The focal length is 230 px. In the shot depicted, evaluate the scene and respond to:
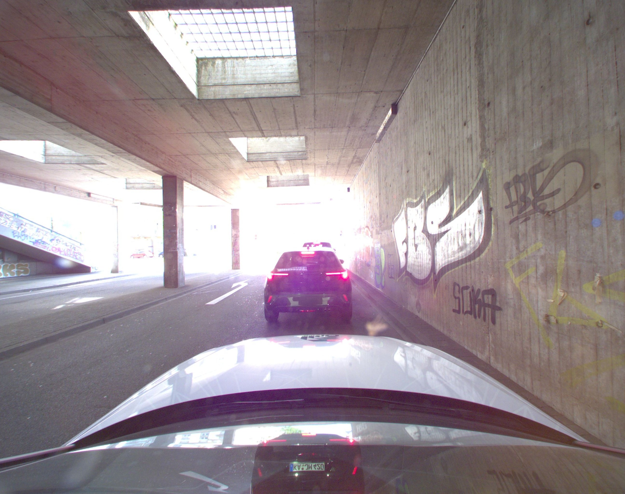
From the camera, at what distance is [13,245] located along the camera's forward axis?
12264 millimetres

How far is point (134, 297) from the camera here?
688 cm

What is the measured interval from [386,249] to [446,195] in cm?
330

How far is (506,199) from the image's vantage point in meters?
2.50

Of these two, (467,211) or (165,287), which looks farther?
(165,287)

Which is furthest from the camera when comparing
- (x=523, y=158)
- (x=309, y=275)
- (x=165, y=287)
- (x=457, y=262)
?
(x=165, y=287)

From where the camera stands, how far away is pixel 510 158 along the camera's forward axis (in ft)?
8.04

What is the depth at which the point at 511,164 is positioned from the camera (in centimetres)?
242

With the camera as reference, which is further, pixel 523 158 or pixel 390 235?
pixel 390 235

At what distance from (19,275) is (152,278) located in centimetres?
789

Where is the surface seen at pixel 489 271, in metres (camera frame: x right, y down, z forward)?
(2.04, 0.30, 2.76)

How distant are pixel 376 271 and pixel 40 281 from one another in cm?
1641

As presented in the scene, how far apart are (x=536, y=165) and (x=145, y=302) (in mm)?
8176

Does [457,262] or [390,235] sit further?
[390,235]

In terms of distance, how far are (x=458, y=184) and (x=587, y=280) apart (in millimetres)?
1913

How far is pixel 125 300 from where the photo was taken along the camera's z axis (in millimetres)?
6515

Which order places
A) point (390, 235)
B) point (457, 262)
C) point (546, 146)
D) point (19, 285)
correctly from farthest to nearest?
point (19, 285), point (390, 235), point (457, 262), point (546, 146)

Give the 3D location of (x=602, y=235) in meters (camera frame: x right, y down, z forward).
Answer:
(2.05, -0.07, 1.67)

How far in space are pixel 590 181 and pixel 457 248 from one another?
1.71 m

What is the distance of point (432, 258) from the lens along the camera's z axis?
13.4 feet

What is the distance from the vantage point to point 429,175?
4170 mm

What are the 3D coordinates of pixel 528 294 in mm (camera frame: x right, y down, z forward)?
(2041, 464, 2258)

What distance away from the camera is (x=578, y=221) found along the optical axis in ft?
6.00
